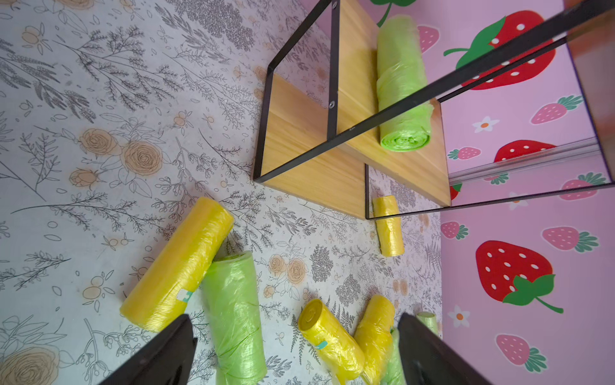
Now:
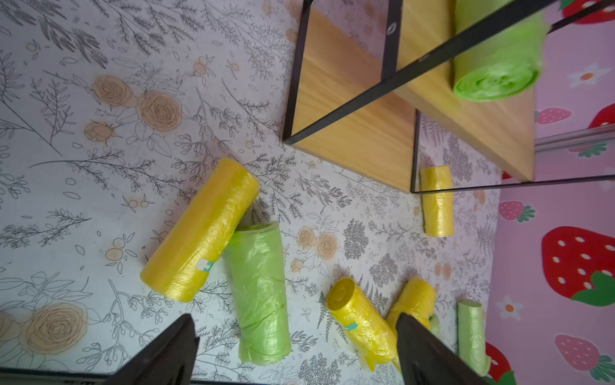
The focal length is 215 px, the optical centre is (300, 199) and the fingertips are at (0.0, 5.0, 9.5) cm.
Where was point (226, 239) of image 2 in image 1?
[204, 269]
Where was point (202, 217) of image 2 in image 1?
[182, 250]
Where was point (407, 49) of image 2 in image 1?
[344, 118]
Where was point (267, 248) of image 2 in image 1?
[242, 275]
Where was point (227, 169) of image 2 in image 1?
[204, 206]
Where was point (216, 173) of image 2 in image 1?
[194, 210]
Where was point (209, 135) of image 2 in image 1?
[187, 177]
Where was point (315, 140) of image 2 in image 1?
[282, 178]
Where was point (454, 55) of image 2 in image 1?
[376, 125]
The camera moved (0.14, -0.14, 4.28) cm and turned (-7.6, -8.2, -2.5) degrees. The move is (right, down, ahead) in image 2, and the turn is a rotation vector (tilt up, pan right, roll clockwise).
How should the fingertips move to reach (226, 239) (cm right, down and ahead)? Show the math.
In image 1: (204, 269)
Lens distortion: small
Corrected for the turn = (204, 269) rotated by (7.6, 8.2, 2.5) degrees = (239, 233)
Disparity in x = 239 - 226 = 13 px
Pixels from centre = 239 - 300 = -61 px
Depth = (focal length * move right - pixels from centre * move ahead) / disparity = (215 * 0.14 - (-61) * 4.28) / 13 = (30.1 - (-261.08)) / 13 = 291.18 / 13 = 22.4 cm
Right of the camera ≈ -7.7 cm
Down from the camera ≈ 3.8 cm
Offset = (right, down, depth) - fingertips = (-7.7, 3.8, 22.4) - (0.0, 5.0, 9.5) = (-7.7, -1.2, 12.9) cm
Would the fingertips close on that exact spot? no
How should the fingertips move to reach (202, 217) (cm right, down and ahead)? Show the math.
In image 1: (182, 250)
Lens distortion: small
Corrected for the turn = (182, 250) rotated by (7.6, 8.2, 2.5) degrees = (220, 214)
Disparity in x = 220 - 202 = 18 px
Pixels from centre = 220 - 300 = -80 px
Depth = (focal length * move right - pixels from centre * move ahead) / disparity = (215 * 0.14 - (-80) * 4.28) / 18 = (30.1 - (-342.4)) / 18 = 372.5 / 18 = 20.7 cm
Right of the camera ≈ -9.3 cm
Down from the camera ≈ 1.6 cm
Offset = (right, down, depth) - fingertips = (-9.3, 1.6, 20.7) - (0.0, 5.0, 9.5) = (-9.3, -3.4, 11.2) cm
Would the fingertips close on that exact spot? no
